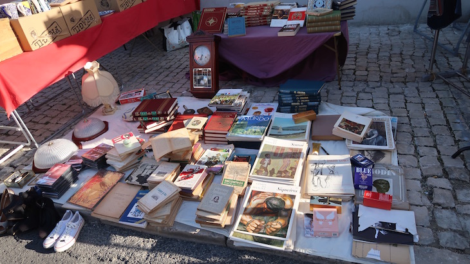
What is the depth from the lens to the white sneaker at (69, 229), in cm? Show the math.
Opposite edges: (78, 211), (56, 252)
Physical span across the line of sight ≈ 42.5 cm
Apparent span = √((78 − 56)² + (252 − 211)²) = 47 px
Focal length ≈ 320 px
Distance from the camera = focal length × physical span / apparent span = 320 × 42.5 / 47 = 289.4 cm
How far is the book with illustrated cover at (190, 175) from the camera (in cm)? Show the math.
Opposite edges: (200, 165), (181, 189)
Physical span across the line of sight ≈ 29.5 cm
Apparent span = √((200 − 181)² + (189 − 165)²) = 31 px
Distance from the camera = focal length × physical span / apparent span = 320 × 29.5 / 31 = 304.5 cm
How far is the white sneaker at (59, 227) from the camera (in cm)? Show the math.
Opposite edges: (70, 210), (45, 248)
Physical span across the line of sight ≈ 42.6 cm
Apparent span = √((70 − 45)² + (248 − 210)²) = 45 px
Distance from the camera = focal length × physical span / apparent span = 320 × 42.6 / 45 = 302.9 cm
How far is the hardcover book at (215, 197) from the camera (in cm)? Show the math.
Opposite edges: (223, 184), (208, 213)
Physical span across the line of sight ≈ 26.5 cm
Apparent span = √((223 − 208)² + (213 − 184)²) = 33 px
Distance from the camera = focal length × physical span / apparent span = 320 × 26.5 / 33 = 257.0 cm
